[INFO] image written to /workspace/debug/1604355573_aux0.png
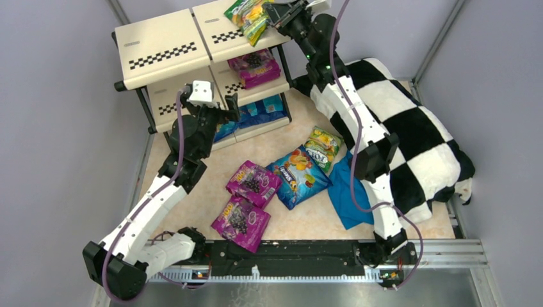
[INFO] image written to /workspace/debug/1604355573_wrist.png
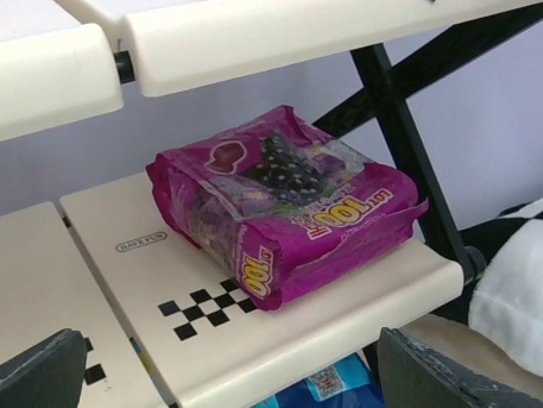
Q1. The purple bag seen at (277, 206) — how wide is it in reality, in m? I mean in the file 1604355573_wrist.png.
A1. ~0.146 metres

